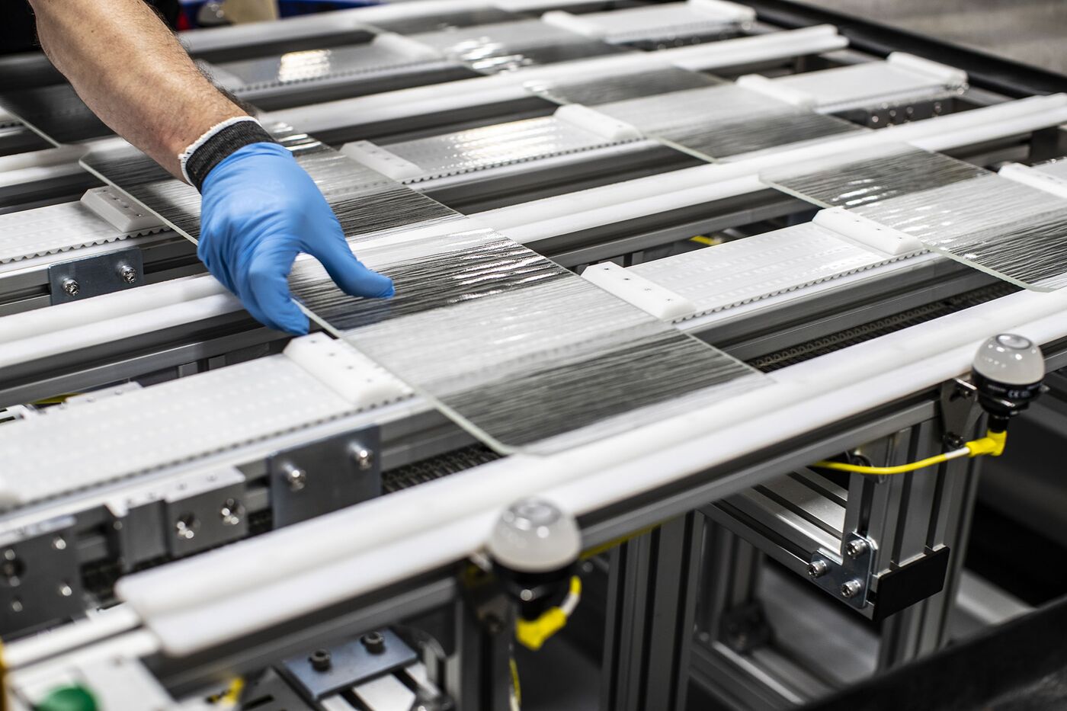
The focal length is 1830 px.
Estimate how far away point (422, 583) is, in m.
1.152
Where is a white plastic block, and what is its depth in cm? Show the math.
Position in the image: (346, 370)
Endpoints: (289, 341), (402, 398)
Apparent span = √((402 − 289)² + (398 − 341)²) = 127 px
Physical span ≈ 8.8 cm
Distance = focal length × physical span ÷ apparent span = 1830 × 8.8 ÷ 127 = 126.8 cm
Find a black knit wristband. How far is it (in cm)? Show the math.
Position in the image: (222, 148)
Endpoints: (186, 172), (259, 125)
Apparent span = √((259 − 186)² + (172 − 125)²) = 87 px
Physical span ≈ 6.9 cm
Distance = focal length × physical span ÷ apparent span = 1830 × 6.9 ÷ 87 = 145.1 cm
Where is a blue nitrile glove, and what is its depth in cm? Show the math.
Position in the image: (273, 235)
Endpoints: (218, 164), (352, 295)
Apparent span = √((352 − 218)² + (295 − 164)²) = 187 px
Physical span ≈ 13.9 cm
Distance = focal length × physical span ÷ apparent span = 1830 × 13.9 ÷ 187 = 136.0 cm
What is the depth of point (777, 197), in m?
1.661
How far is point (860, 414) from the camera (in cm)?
132.5
